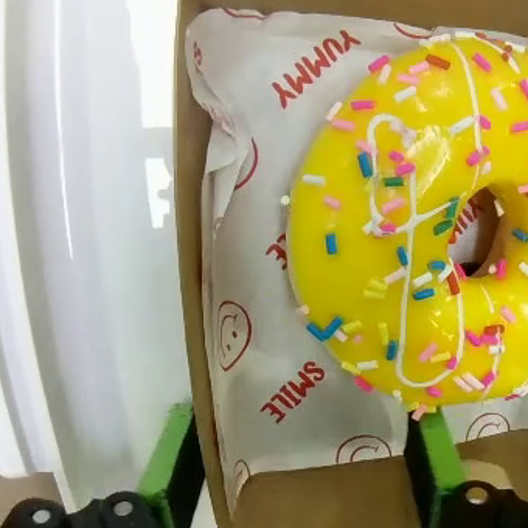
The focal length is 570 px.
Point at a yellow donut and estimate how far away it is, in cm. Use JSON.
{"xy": [454, 118], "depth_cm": 11.3}
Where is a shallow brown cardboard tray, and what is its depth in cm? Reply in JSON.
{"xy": [326, 514], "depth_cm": 13.8}
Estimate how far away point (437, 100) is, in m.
0.11
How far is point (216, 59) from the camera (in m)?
0.13
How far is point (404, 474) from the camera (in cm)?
15.2
